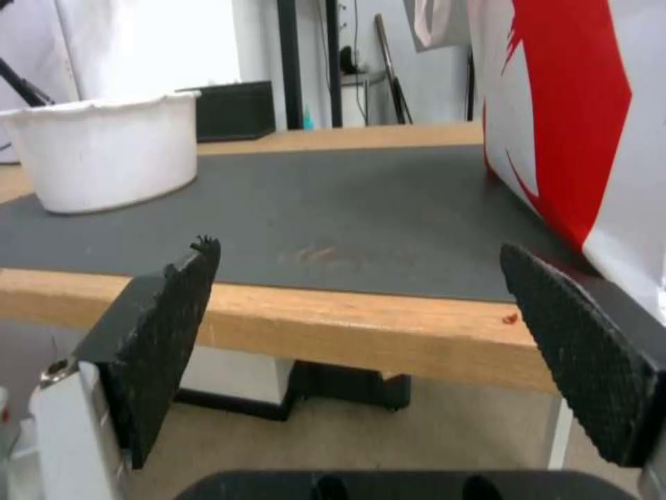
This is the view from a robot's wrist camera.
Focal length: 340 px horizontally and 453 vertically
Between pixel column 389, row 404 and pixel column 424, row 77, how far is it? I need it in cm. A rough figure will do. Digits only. 222
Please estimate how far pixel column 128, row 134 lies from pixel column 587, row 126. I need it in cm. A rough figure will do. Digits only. 43
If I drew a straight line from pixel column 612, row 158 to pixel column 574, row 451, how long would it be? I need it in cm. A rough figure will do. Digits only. 107
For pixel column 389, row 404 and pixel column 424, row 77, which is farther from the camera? pixel column 424, row 77
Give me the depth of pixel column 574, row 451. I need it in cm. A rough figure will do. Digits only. 96
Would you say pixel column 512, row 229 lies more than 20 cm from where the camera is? Yep
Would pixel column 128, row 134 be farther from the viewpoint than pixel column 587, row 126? Yep
